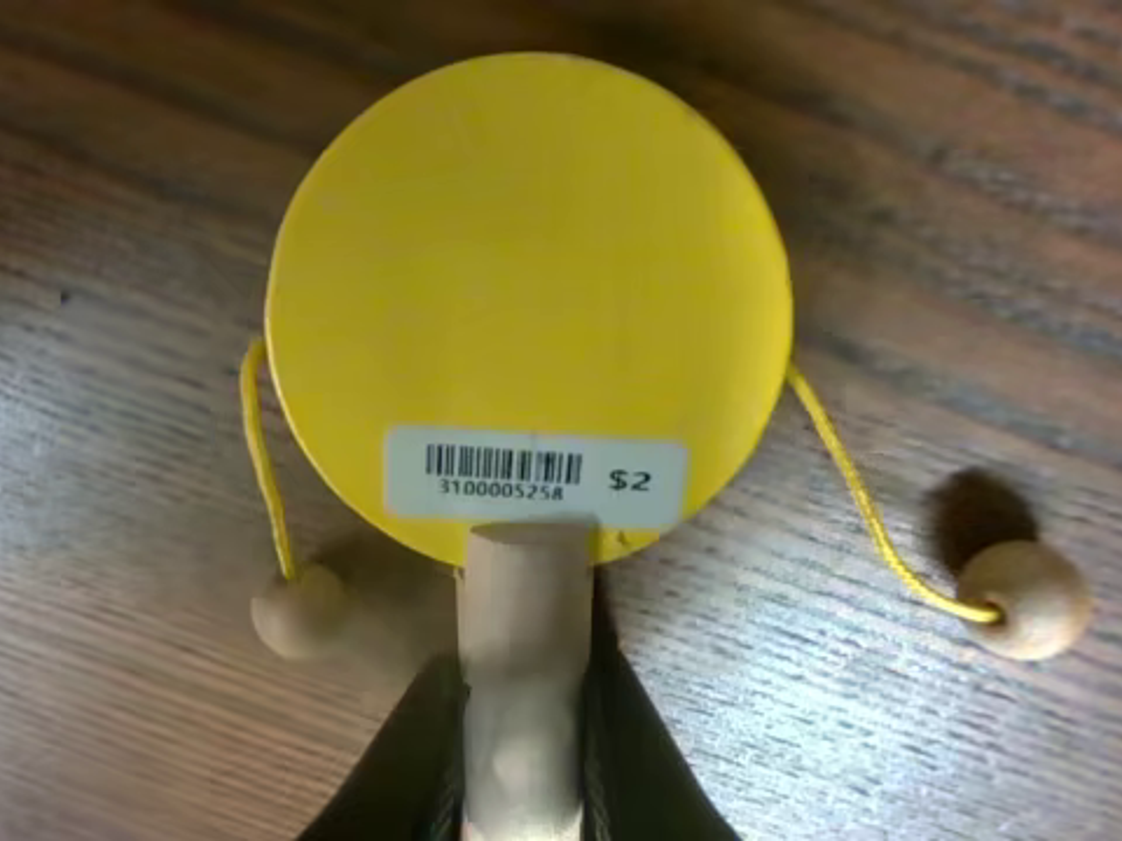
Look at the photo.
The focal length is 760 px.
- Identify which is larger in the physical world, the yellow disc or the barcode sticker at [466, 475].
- The yellow disc
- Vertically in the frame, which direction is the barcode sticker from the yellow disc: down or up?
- Down
